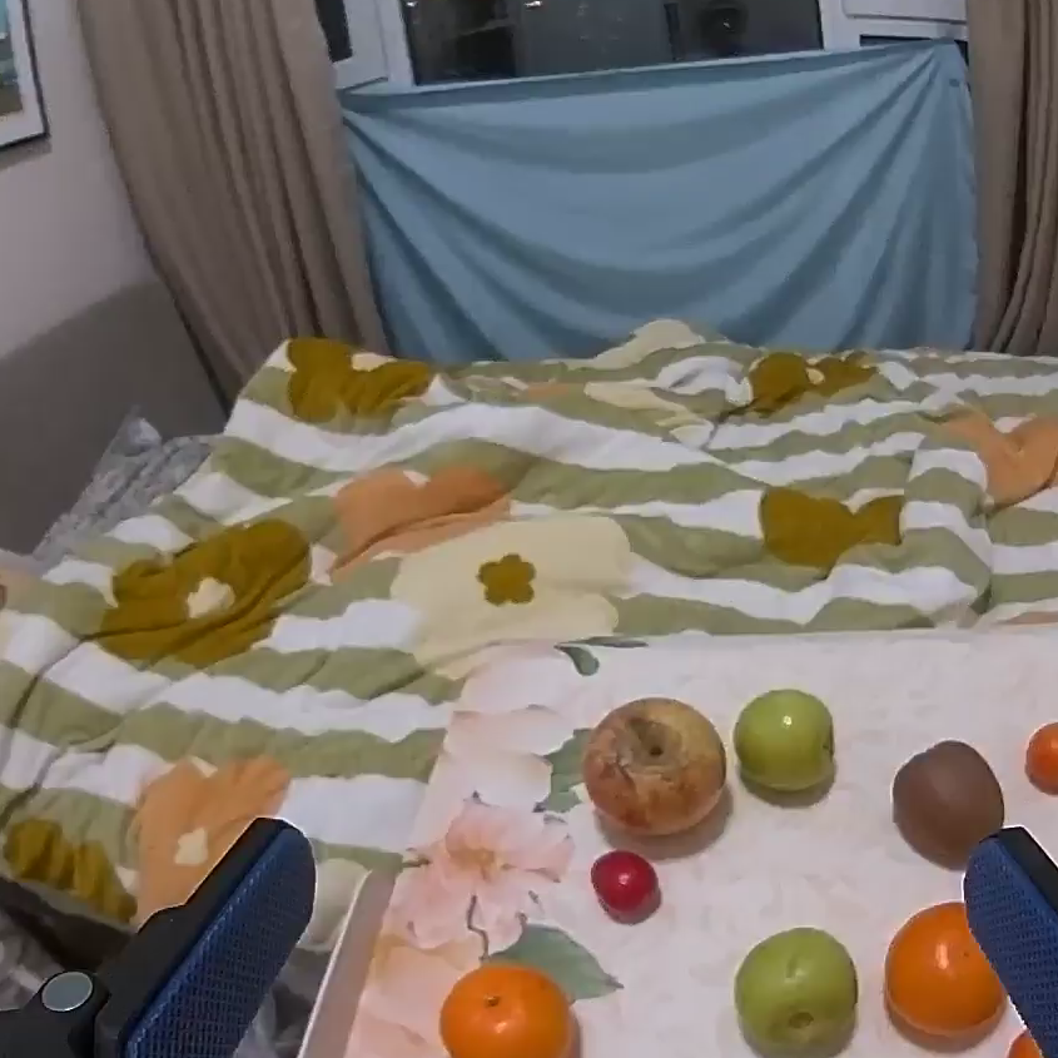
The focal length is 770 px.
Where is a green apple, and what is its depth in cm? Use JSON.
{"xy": [784, 740], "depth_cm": 38.6}
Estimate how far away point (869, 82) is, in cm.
123.6
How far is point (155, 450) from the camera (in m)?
1.23
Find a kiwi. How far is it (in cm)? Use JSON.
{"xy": [947, 800], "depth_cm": 34.9}
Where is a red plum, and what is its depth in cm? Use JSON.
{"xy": [625, 884], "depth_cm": 35.4}
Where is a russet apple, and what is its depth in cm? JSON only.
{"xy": [656, 765], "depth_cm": 36.9}
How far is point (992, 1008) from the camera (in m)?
0.27
